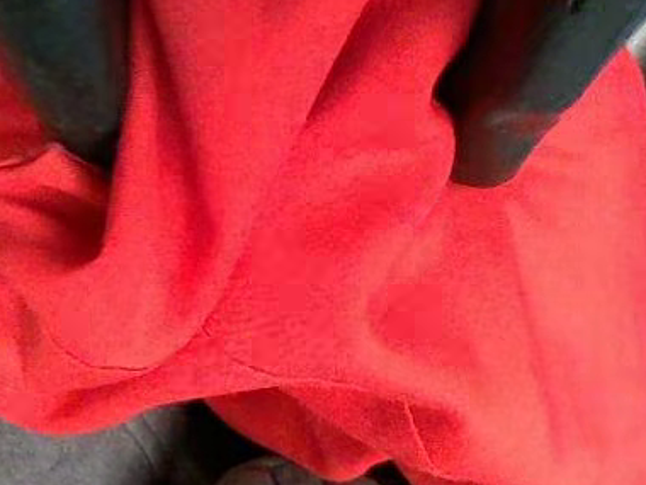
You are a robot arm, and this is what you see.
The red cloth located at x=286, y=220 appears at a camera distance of 0.079 metres.
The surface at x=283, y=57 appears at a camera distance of 0.065 metres.
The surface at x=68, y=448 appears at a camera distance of 0.162 metres.
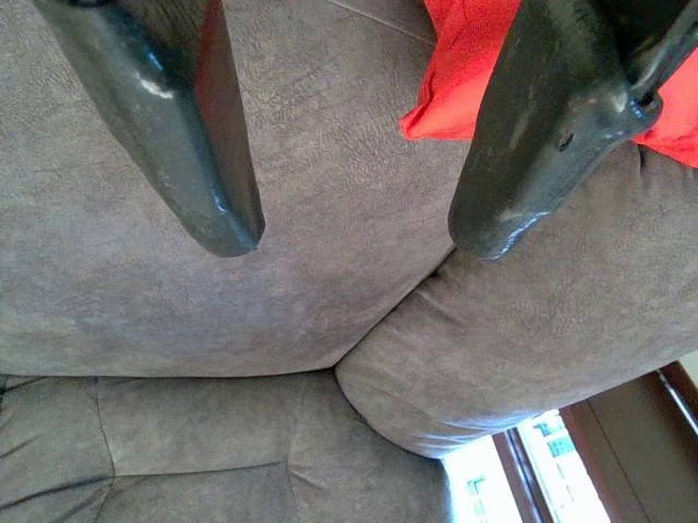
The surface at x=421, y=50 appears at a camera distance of 0.304 metres.
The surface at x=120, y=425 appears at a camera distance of 0.555 metres.
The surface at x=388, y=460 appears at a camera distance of 0.659 metres.
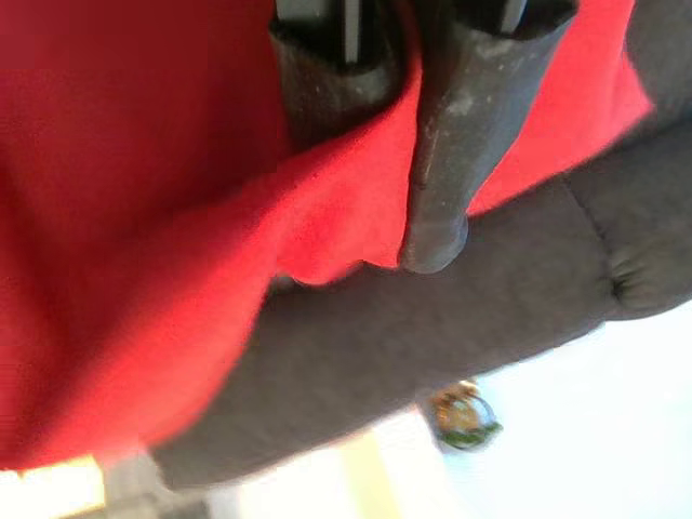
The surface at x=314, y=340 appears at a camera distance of 0.549 metres.
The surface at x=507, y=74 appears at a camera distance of 0.050 metres.
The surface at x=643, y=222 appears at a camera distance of 0.536 metres.
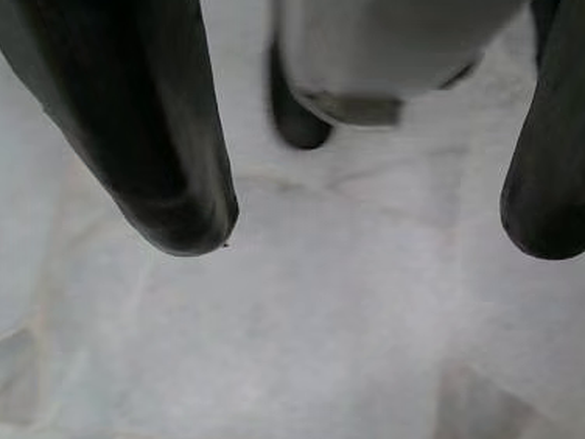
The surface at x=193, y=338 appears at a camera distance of 0.615 metres.
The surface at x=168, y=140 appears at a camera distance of 0.070 metres.
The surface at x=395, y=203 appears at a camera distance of 0.623 metres.
